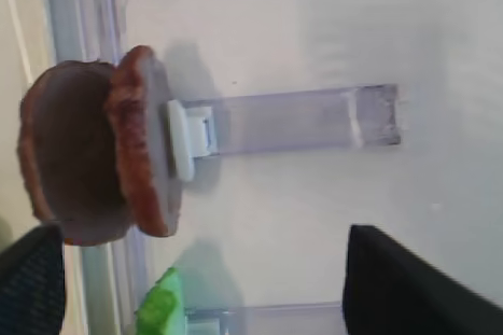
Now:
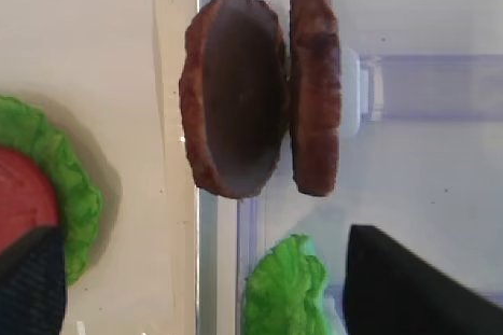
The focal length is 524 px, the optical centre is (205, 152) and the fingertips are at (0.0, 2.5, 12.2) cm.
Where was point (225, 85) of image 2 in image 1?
[63, 147]
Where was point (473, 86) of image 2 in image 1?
[301, 121]
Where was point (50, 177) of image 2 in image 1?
out of view
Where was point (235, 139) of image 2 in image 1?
[83, 193]
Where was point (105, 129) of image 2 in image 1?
out of view
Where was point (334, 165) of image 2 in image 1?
[158, 211]
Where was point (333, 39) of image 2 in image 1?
[135, 105]
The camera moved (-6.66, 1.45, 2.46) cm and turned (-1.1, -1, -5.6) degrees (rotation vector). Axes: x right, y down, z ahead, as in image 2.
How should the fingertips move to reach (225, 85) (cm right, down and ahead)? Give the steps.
Same point in image 1: (63, 147)
Lens distortion: small
With the camera's turn undone = (63, 147) rotated by (1.1, 1, 5.6) degrees = (74, 124)
Shift in x = 74 - 225 = -151 px
Pixels from centre = 74 - 205 = -131 px
Depth = (focal length * move right - pixels from centre * move ahead) / shift = (524 * (-6.66) - (-131) * 2.46) / (-151) = (-3489.84 - (-322.26)) / (-151) = -3167.58 / (-151) = 21.0 cm
Right of the camera = (x - centre x) * depth / focal length = (225 - 205) * 21.0 / 524 = 0.8 cm
Down from the camera = (y - centre y) * depth / focal length = (85 - 152) * 21.0 / 524 = -2.7 cm
From the fingertips = (right, down, depth) - fingertips = (0.8, -2.7, 21.0) - (0.0, 2.5, 12.2) = (0.8, -5.2, 8.8) cm
Between the fingers? no
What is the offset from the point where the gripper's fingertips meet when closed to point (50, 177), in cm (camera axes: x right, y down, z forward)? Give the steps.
Same point in image 1: out of view, so can't triangulate
Depth by eye: about 27.6 cm
Right of the camera = (x - centre x) * depth / focal length = (50 - 205) * 27.6 / 524 = -8.2 cm
Down from the camera = (y - centre y) * depth / focal length = (177 - 152) * 27.6 / 524 = 1.3 cm
From the fingertips = (right, down, depth) - fingertips = (-8.2, 1.3, 27.6) - (0.0, 2.5, 12.2) = (-8.2, -1.2, 15.4) cm
Between the fingers? no
